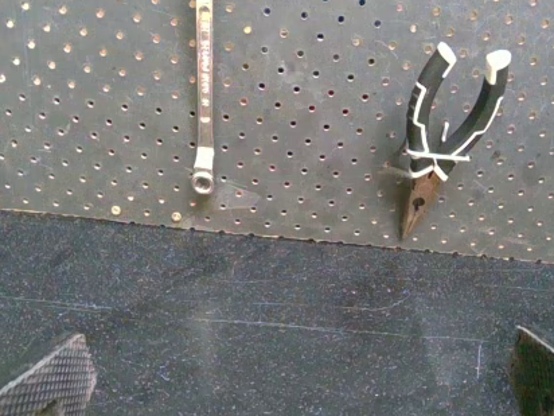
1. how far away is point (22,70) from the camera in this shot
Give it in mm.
322
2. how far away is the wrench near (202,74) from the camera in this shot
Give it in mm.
307
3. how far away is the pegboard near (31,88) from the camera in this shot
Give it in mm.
328
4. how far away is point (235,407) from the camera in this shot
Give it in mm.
247
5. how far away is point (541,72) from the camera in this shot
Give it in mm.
305
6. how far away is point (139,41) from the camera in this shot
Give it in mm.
309
